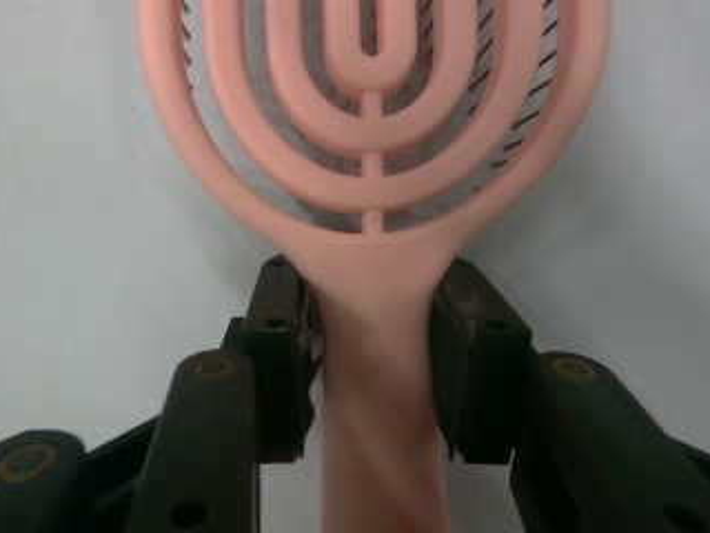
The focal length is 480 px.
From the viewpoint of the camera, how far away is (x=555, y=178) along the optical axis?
0.111 m

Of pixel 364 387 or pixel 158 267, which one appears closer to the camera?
pixel 364 387

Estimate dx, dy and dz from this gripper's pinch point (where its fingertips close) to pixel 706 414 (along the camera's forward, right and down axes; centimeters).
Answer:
(0.2, 7.9, 2.7)

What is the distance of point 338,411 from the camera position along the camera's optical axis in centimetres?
8.2

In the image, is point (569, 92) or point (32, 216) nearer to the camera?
point (569, 92)

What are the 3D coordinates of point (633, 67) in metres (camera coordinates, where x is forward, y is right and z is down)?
(0.110, 0.061, -0.044)

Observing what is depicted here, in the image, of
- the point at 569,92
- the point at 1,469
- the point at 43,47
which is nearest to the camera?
the point at 1,469

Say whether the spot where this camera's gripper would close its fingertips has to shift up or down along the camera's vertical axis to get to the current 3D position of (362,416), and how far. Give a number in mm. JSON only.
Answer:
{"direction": "down", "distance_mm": 19}

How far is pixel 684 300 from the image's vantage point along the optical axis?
0.113m

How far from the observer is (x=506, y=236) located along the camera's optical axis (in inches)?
4.36

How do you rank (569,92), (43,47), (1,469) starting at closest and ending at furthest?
(1,469) < (569,92) < (43,47)

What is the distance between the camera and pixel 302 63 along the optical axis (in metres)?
0.069

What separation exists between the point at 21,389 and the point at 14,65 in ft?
0.247

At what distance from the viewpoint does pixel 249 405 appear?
0.061 meters

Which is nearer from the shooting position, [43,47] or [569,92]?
[569,92]

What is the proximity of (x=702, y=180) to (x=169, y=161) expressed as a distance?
0.119 meters

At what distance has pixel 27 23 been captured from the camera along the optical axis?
104 mm

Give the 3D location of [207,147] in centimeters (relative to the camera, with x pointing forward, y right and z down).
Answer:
(7.0, -2.2, -1.8)

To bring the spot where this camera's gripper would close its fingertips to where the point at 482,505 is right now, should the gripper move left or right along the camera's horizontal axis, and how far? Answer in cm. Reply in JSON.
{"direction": "right", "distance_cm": 3.0}

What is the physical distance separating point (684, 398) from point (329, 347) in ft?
0.284

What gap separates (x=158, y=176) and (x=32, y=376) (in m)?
0.056

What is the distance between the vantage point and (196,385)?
0.064 metres

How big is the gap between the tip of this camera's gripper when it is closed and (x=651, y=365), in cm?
6.8

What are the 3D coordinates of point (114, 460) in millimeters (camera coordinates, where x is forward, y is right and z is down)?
(62, -32, 26)

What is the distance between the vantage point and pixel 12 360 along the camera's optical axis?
10.7cm

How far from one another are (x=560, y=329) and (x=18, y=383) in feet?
0.413

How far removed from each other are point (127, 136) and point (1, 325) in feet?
0.176
